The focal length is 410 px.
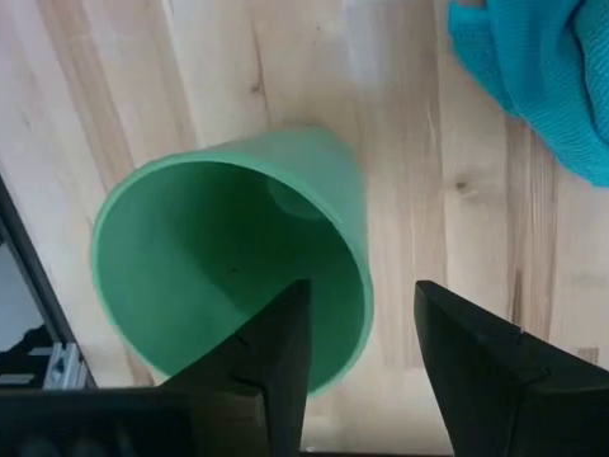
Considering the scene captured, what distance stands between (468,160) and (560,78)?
64 millimetres

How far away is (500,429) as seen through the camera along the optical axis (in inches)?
2.59

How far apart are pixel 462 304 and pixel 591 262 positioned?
17.6 cm

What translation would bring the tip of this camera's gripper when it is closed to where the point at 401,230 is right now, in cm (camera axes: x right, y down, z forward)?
(3.7, -1.7, 12.5)

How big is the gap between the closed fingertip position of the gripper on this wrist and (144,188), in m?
0.076

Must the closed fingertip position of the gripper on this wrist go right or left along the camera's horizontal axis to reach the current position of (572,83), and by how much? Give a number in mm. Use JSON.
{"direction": "right", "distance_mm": 82}

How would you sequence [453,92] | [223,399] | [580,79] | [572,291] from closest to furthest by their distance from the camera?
[223,399]
[580,79]
[453,92]
[572,291]

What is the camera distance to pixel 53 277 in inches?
11.99

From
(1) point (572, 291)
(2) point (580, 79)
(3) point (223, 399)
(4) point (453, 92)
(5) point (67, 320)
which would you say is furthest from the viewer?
(5) point (67, 320)

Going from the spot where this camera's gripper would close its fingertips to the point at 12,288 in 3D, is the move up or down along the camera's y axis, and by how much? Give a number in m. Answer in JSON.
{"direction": "down", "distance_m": 0.027}

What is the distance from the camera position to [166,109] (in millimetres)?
236

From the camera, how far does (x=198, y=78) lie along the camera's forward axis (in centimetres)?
22.4

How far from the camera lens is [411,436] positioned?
29.4 cm

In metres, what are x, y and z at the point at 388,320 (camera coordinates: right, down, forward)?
(0.054, 0.058, 0.259)

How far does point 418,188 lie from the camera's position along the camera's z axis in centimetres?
22.1

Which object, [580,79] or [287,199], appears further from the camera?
[287,199]

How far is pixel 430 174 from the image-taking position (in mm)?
217

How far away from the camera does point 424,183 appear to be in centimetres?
21.9

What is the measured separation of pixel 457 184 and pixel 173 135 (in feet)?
0.528

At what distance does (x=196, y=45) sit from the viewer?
0.218 meters

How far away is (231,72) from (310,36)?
0.046m

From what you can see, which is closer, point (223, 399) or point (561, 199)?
point (223, 399)

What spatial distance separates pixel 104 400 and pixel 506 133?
0.212m

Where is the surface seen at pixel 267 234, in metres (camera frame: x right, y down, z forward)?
(-0.019, 0.003, 0.214)

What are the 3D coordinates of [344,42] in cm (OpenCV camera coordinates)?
(2.0, -9.1, 20.1)

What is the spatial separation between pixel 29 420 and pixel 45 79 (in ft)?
0.868
